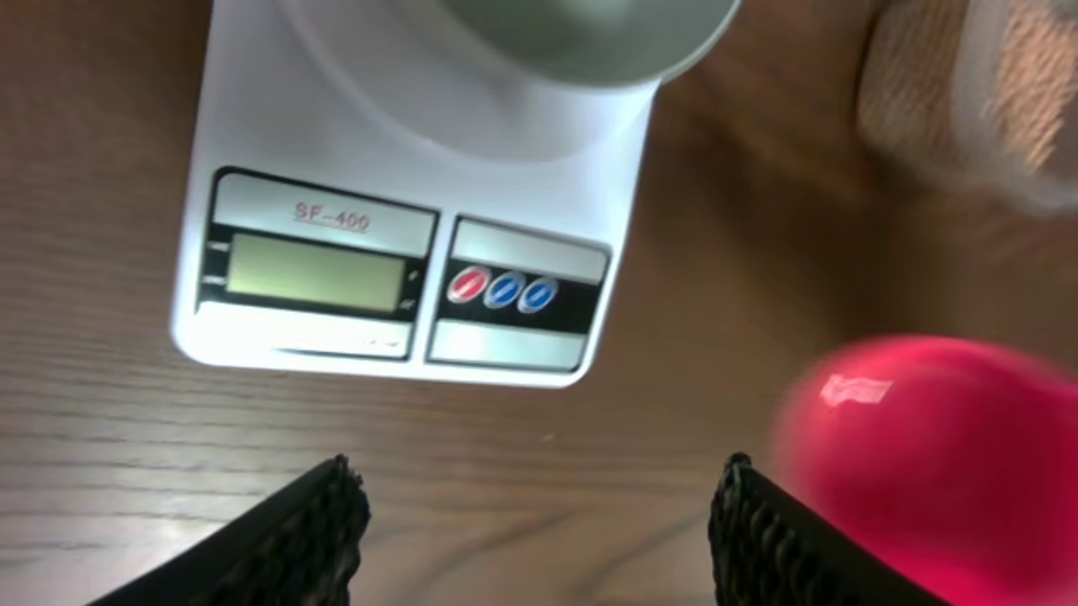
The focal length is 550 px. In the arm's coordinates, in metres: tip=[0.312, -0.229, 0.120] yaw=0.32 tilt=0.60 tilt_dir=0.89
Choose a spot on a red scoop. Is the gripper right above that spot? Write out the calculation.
Red scoop: pixel (927, 440)
Where the gripper would land: (378, 358)
Gap right in the image ~ 0.094 m
Gap up in the image ~ -0.002 m
Image right, in the arm's axes = (cos(yaw), sin(yaw)) = (cos(0.32), sin(0.32)) = (0.949, 0.315)
Image up, in the arm's axes = (-sin(yaw), cos(yaw)) = (-0.315, 0.949)
Move = gap right * image right + gap up * image up = 0.094 * (0.949, 0.315) + (-0.002) * (-0.315, 0.949) = (0.090, 0.028) m
Target = tip + move = (0.312, -0.229) + (0.090, 0.028) = (0.402, -0.201) m
Length of the move = sqrt(0.090**2 + 0.028**2) = 0.094 m
Lined up (within 0.02 m)? 0.094 >= 0.02, so no
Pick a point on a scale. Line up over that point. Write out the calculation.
Scale: pixel (413, 182)
Where the gripper would land: (378, 358)
Gap right in the image ~ 0.011 m
Gap up in the image ~ 0.061 m
Image right, in the arm's axes = (cos(yaw), sin(yaw)) = (cos(0.32), sin(0.32)) = (0.949, 0.315)
Image up, in the arm's axes = (-sin(yaw), cos(yaw)) = (-0.315, 0.949)
Move = gap right * image right + gap up * image up = 0.011 * (0.949, 0.315) + 0.061 * (-0.315, 0.949) = (-0.009, 0.061) m
Target = tip + move = (0.312, -0.229) + (-0.009, 0.061) = (0.303, -0.168) m
Length of the move = sqrt((-0.009)**2 + 0.061**2) = 0.062 m
Lined up to begin with (within 0.02 m)? 0.062 >= 0.02, so no
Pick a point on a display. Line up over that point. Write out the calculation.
Display: pixel (278, 268)
Where the gripper would land: (378, 358)
Gap right in the image ~ -0.031 m
Gap up in the image ~ 0.033 m
Image right, in the arm's axes = (cos(yaw), sin(yaw)) = (cos(0.32), sin(0.32)) = (0.949, 0.315)
Image up, in the arm's axes = (-sin(yaw), cos(yaw)) = (-0.315, 0.949)
Move = gap right * image right + gap up * image up = -0.031 * (0.949, 0.315) + 0.033 * (-0.315, 0.949) = (-0.040, 0.022) m
Target = tip + move = (0.312, -0.229) + (-0.040, 0.022) = (0.272, -0.207) m
Length of the move = sqrt((-0.040)**2 + 0.022**2) = 0.046 m
Lined up to begin with (within 0.02 m)? 0.046 >= 0.02, so no
